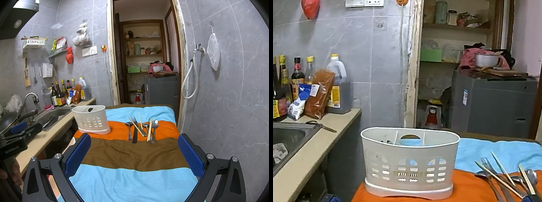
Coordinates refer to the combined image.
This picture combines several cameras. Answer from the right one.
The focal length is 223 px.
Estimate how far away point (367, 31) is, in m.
0.862
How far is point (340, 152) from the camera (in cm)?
107.0
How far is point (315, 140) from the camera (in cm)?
65.3
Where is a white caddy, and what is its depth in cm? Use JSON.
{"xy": [410, 162], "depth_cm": 40.4}
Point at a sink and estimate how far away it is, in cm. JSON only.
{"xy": [296, 136], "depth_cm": 73.9}
